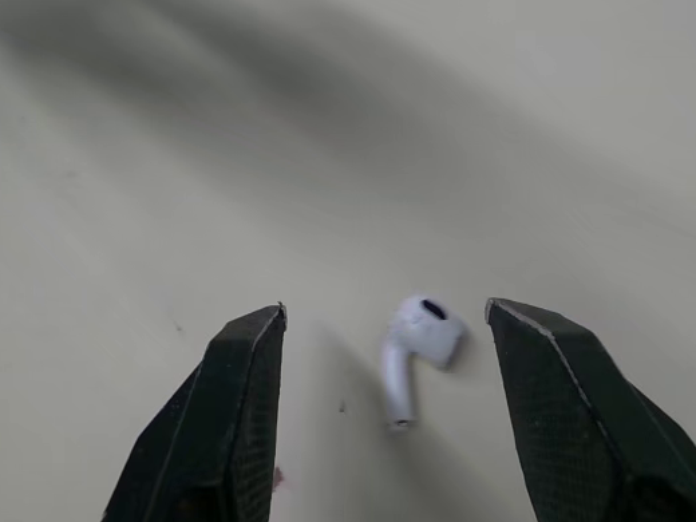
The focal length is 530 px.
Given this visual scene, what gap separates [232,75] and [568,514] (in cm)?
17.0

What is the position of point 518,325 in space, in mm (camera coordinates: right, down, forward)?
(29, 11, 89)

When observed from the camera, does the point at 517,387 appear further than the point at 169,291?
No

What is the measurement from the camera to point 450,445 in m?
0.120

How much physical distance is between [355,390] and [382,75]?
0.349 feet

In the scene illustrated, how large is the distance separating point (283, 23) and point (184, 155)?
0.211 feet

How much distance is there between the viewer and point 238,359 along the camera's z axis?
0.244ft

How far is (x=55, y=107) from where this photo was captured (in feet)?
0.626

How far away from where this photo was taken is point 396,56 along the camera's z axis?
18.1 centimetres

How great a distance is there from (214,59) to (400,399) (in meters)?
0.139

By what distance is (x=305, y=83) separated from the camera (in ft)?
0.593

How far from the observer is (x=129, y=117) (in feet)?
0.605

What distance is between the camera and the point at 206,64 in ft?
0.625

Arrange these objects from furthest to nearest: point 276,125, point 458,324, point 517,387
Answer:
1. point 276,125
2. point 458,324
3. point 517,387

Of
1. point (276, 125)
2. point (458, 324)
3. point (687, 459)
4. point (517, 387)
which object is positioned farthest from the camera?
point (276, 125)

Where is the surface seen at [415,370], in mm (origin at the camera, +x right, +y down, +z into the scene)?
(17, 27, 130)

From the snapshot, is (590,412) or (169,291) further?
(169,291)

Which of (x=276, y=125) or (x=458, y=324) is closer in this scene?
(x=458, y=324)

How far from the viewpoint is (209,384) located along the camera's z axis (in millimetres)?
71

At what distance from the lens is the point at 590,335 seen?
0.076 metres

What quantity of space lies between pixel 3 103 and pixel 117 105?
0.047 meters

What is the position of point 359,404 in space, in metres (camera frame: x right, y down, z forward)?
(0.003, 0.036, 0.129)

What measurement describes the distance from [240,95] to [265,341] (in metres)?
0.122
